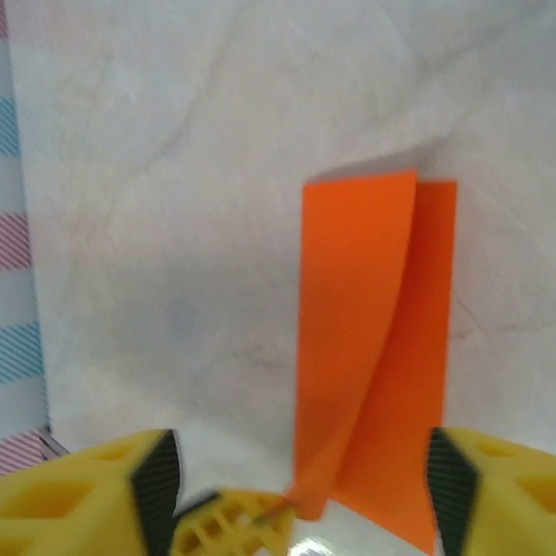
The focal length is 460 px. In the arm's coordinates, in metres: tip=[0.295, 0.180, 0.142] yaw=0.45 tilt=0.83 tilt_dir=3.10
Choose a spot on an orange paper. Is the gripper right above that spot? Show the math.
Orange paper: pixel (377, 234)
Where the gripper would land: (524, 337)
Offset right in the image ≈ -0.073 m
Offset up in the image ≈ 0.043 m
Image right, in the arm's axes = (cos(yaw), sin(yaw)) = (cos(0.45), sin(0.45)) = (0.900, 0.435)
Image up, in the arm's axes = (-sin(yaw), cos(yaw)) = (-0.435, 0.900)
Move = offset right × image right + offset up × image up = -0.073 × (0.900, 0.435) + 0.043 × (-0.435, 0.900) = (-0.084, 0.007) m
New position = tip + move = (0.295, 0.180) + (-0.084, 0.007) = (0.211, 0.187) m
Distance to move = √((-0.084)² + 0.007²) = 0.084 m
Lined up (within 0.02 m)? 0.084 ≥ 0.02, so no
